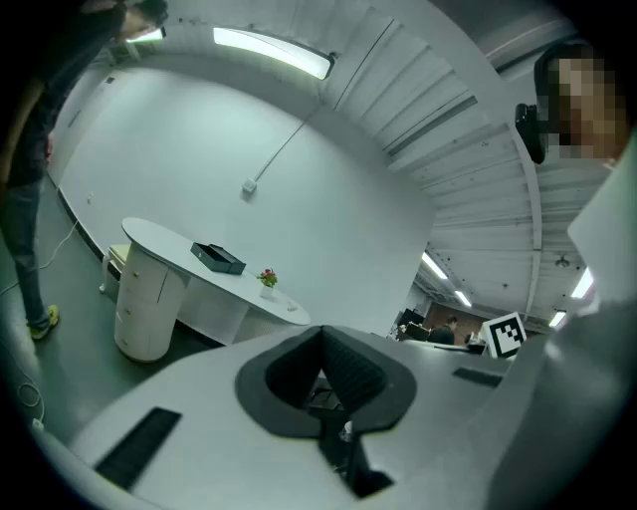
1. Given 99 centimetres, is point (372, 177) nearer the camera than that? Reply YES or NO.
NO
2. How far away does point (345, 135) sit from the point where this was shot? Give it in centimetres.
roughly 130.5 centimetres
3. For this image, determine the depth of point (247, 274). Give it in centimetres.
roughly 101.7 centimetres
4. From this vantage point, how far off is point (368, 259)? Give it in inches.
roughly 55.5 inches
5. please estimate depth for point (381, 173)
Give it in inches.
roughly 56.8 inches
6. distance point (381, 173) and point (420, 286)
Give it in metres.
roughly 4.000 metres
